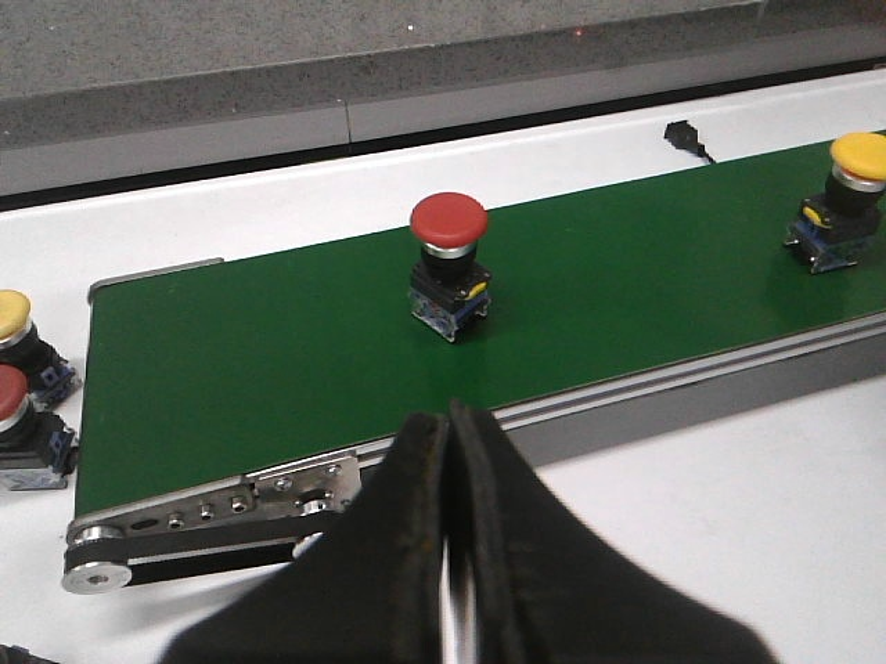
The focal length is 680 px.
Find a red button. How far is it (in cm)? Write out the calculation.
Location: (450, 220)
Edges: (411, 220), (486, 220)
Size in pixels = 486 - 411 = 75 px
Actual size: about 3.6 cm
Depth = focal length * actual size / size in pixels = 680 * 3.6 / 75 = 32.6 cm
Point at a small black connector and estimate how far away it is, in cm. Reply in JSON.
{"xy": [681, 134], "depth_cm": 61.8}
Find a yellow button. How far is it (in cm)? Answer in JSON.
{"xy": [860, 152], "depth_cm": 37.0}
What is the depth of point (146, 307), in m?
0.398
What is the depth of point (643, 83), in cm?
64.1
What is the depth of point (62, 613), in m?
0.350
